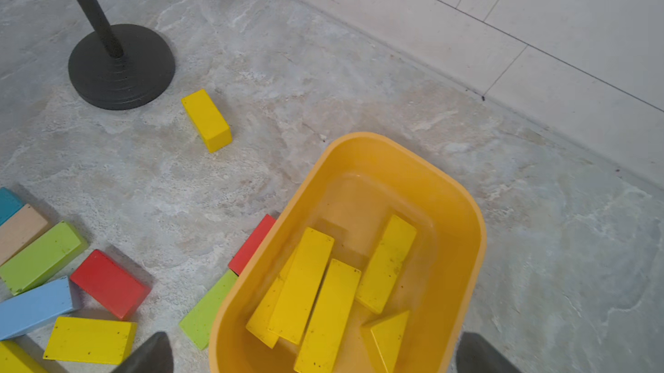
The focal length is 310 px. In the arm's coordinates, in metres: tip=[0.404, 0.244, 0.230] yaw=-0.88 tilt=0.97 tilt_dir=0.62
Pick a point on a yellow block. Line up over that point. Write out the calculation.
Yellow block: at (318, 351)
Where the gripper would land: (289, 348)
Offset right in the picture: about 0.023 m
Offset up in the picture: about -0.002 m
Picture right, in the arm's axes = (cos(yaw), sin(yaw)) = (cos(-0.88), sin(-0.88)) = (0.637, -0.771)
Picture up, in the arm's axes = (-sin(yaw), cos(yaw)) = (0.771, 0.637)
Move = offset right * picture right + offset up * picture up = 0.023 * (0.637, -0.771) + (-0.002) * (0.771, 0.637) = (0.013, -0.019) m
Target = tip + move = (0.404, 0.244) + (0.013, -0.019) = (0.417, 0.225) m
Length of the move = sqrt(0.013^2 + (-0.019)^2) = 0.023 m
Lined up before the move (within 0.02 m)? 0.023 >= 0.02, so no
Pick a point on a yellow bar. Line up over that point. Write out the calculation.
Yellow bar: at (386, 261)
Where the gripper would land: (289, 348)
Offset right in the picture: about 0.091 m
Offset up in the picture: about 0.070 m
Picture right, in the arm's axes = (cos(yaw), sin(yaw)) = (cos(-0.88), sin(-0.88)) = (0.637, -0.771)
Picture up, in the arm's axes = (-sin(yaw), cos(yaw)) = (0.771, 0.637)
Move = offset right * picture right + offset up * picture up = 0.091 * (0.637, -0.771) + 0.070 * (0.771, 0.637) = (0.112, -0.026) m
Target = tip + move = (0.404, 0.244) + (0.112, -0.026) = (0.516, 0.218) m
Length of the move = sqrt(0.112^2 + (-0.026)^2) = 0.115 m
Lined up before the move (within 0.02 m)? 0.115 >= 0.02, so no
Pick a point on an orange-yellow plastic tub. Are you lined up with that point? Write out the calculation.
Orange-yellow plastic tub: at (370, 180)
Where the gripper would land: (289, 348)
Offset right in the picture: about 0.084 m
Offset up in the picture: about 0.158 m
Picture right, in the arm's axes = (cos(yaw), sin(yaw)) = (cos(-0.88), sin(-0.88)) = (0.637, -0.771)
Picture up, in the arm's axes = (-sin(yaw), cos(yaw)) = (0.771, 0.637)
Move = offset right * picture right + offset up * picture up = 0.084 * (0.637, -0.771) + 0.158 * (0.771, 0.637) = (0.175, 0.036) m
Target = tip + move = (0.404, 0.244) + (0.175, 0.036) = (0.579, 0.280) m
Length of the move = sqrt(0.175^2 + 0.036^2) = 0.179 m
Lined up (within 0.02 m)? 0.179 >= 0.02, so no
